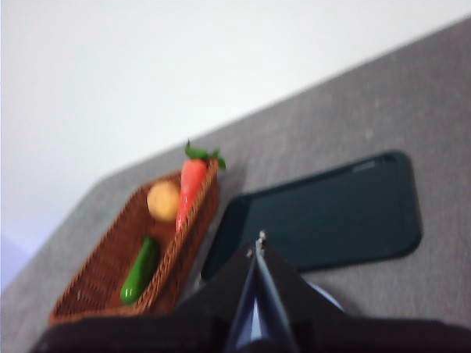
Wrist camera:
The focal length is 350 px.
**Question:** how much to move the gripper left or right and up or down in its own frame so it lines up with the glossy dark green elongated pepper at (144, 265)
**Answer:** 15.3 centimetres left; 21.3 centimetres down

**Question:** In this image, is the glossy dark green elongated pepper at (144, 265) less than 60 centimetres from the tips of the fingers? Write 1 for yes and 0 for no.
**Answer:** 1

